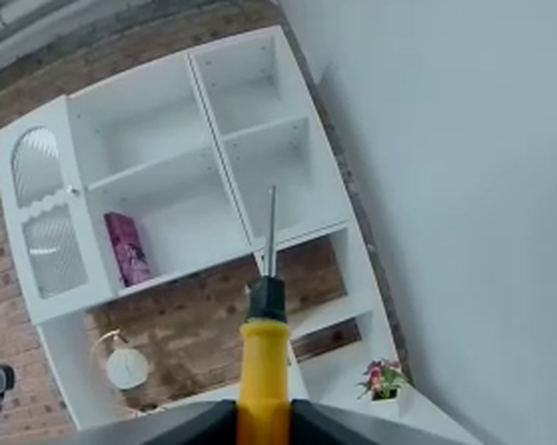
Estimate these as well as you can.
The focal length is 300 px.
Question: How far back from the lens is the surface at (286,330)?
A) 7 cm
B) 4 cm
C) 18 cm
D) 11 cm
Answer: D)

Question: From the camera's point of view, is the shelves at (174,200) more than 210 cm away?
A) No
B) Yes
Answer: A)

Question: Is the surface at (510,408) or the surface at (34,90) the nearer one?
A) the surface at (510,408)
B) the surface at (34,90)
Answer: A)

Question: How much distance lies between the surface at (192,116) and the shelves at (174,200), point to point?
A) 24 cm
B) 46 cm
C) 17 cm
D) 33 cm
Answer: D)

